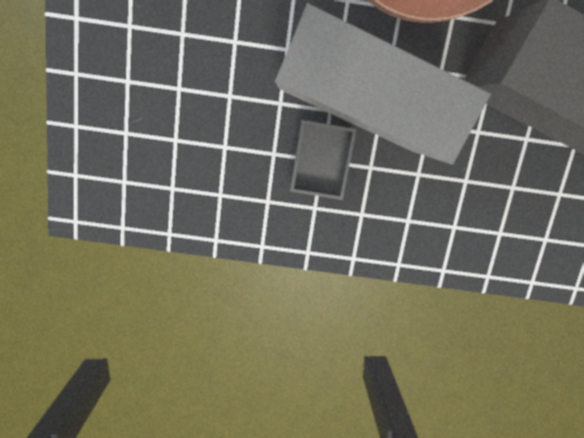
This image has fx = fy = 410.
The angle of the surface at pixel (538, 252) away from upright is 90 deg.
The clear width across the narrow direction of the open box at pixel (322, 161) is 48 millimetres.
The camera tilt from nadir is 15 deg.
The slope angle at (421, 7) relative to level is 48 deg.
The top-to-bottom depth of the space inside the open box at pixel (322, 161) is 25 millimetres.
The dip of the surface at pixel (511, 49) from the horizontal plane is 90 deg.
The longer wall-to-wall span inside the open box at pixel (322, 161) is 65 millimetres.
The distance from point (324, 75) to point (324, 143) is 125 millimetres.
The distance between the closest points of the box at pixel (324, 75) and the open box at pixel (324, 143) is 4 millimetres.
